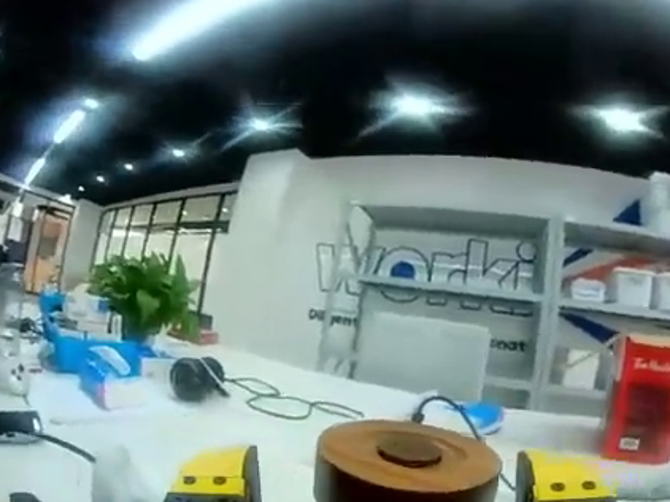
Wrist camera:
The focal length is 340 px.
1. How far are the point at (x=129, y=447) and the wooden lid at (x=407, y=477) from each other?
About 44.5 cm, straight-line.
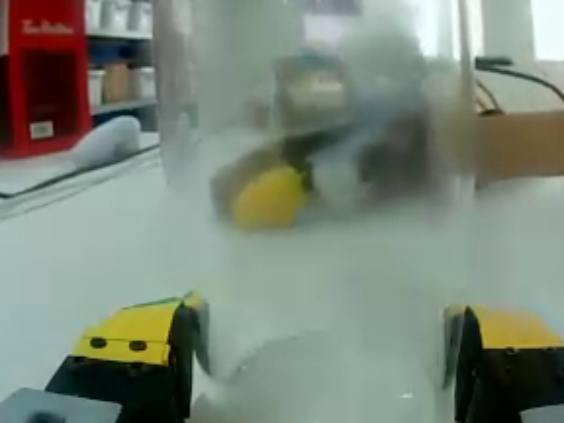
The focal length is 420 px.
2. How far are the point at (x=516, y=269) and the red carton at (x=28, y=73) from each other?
About 67.4 cm, straight-line.
